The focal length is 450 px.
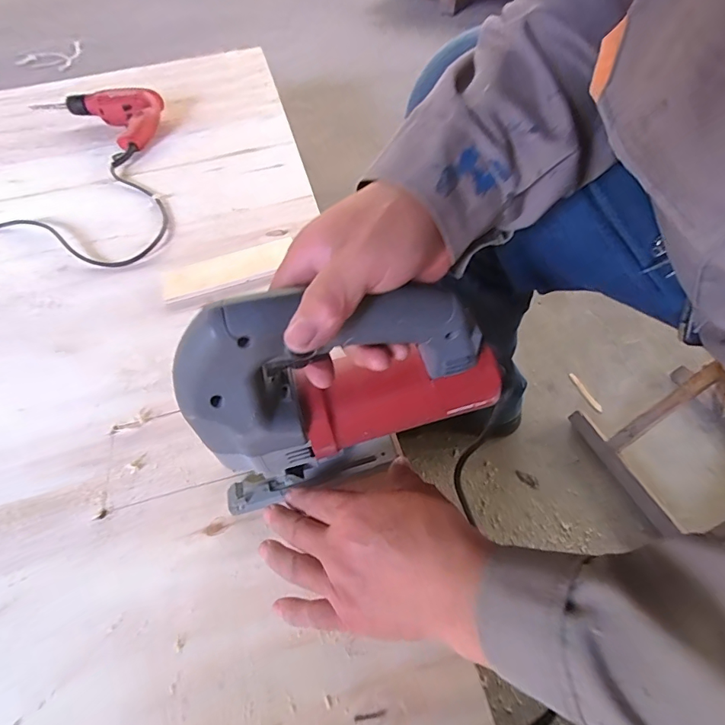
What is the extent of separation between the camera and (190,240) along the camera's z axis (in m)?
0.681

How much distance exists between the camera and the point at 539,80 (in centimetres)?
26.1

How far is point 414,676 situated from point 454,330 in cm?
24.5

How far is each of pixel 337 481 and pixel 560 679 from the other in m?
0.235

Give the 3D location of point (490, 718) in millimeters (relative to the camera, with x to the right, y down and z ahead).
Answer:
(86, 237, 291)

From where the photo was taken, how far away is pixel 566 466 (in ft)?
2.157

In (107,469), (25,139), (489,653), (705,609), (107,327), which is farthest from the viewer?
(25,139)

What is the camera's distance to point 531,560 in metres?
0.240

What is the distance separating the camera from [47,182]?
0.855 m

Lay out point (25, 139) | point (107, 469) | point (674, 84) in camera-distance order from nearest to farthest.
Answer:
1. point (674, 84)
2. point (107, 469)
3. point (25, 139)

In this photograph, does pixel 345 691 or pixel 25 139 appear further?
pixel 25 139

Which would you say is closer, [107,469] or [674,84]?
[674,84]

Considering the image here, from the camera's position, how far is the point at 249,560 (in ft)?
1.242

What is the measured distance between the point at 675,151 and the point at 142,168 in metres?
0.876

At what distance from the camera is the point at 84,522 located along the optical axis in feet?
1.354

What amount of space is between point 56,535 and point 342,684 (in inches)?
11.14

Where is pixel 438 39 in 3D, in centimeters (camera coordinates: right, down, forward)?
(35.1, -146.6, 205.4)

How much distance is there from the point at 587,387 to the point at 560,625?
0.654m

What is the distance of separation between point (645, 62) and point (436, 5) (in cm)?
254.4

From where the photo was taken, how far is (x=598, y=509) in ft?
2.023

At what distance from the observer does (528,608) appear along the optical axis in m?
0.215

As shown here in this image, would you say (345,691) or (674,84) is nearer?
(674,84)

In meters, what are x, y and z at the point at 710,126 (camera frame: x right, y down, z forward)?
(0.151, -0.102, 0.189)
